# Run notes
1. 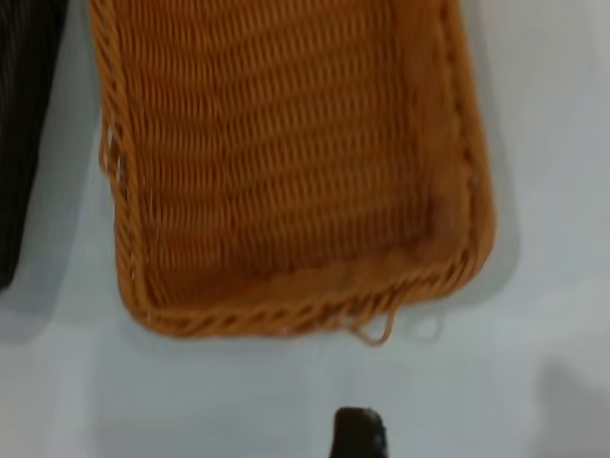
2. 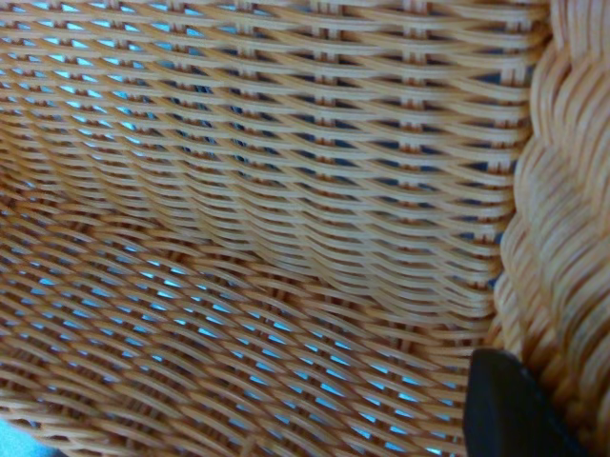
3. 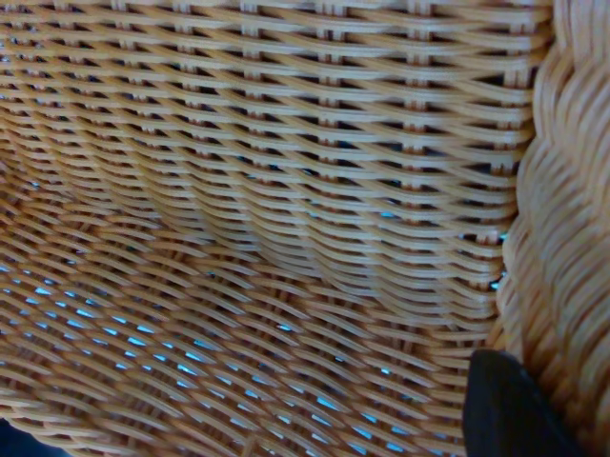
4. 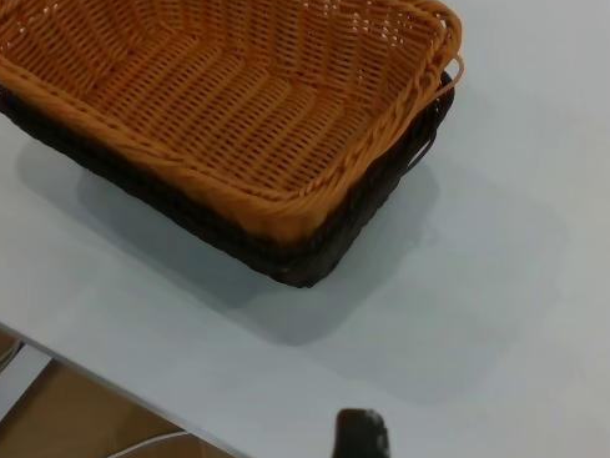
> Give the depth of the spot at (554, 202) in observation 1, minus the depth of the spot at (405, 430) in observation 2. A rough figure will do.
22 centimeters
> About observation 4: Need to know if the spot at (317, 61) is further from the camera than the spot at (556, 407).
yep
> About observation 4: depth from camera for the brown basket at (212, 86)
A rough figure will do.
61 centimeters
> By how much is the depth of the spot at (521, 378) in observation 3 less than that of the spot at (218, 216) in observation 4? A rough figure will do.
37 centimeters
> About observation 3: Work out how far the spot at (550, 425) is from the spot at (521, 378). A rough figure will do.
1 centimeter
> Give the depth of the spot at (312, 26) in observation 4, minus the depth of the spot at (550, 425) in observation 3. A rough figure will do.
48 centimeters
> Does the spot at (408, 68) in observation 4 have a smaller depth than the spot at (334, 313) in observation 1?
nope
